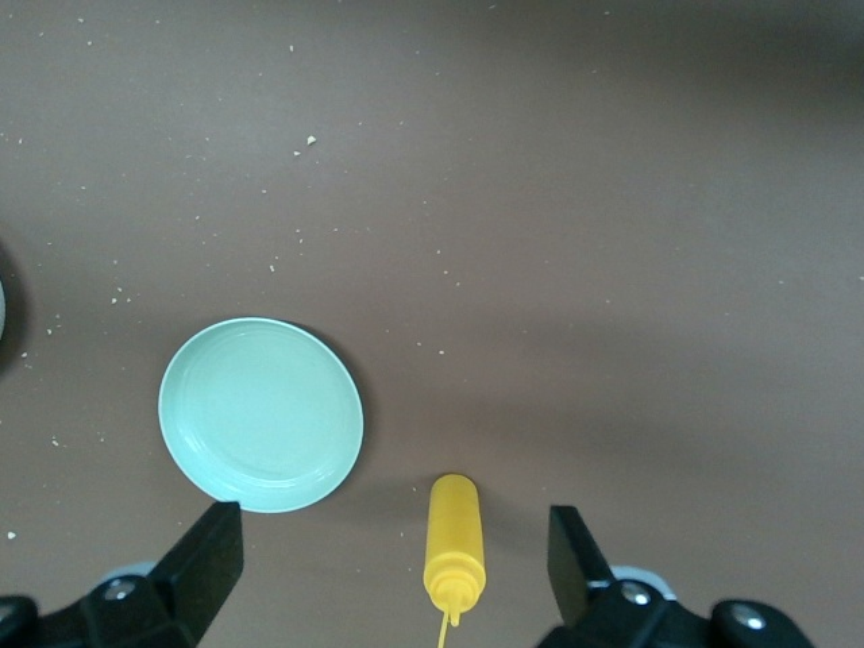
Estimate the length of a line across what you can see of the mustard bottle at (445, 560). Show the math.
Physical size ≈ 4.7 cm
Endpoints: (425, 560), (483, 560)
Size in the image = 483 − 425 = 58 px
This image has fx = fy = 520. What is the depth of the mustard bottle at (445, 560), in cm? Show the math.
Depth = focal length × physical size / size in the image = 520 × 4.7 / 58 = 42.1 cm
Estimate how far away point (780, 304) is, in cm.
48.7
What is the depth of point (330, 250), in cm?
48.8
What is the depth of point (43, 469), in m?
0.545
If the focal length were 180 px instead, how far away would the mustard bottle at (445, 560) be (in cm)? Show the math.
Depth = focal length × physical size / size in the image = 180 × 4.7 / 58 = 14.6 cm
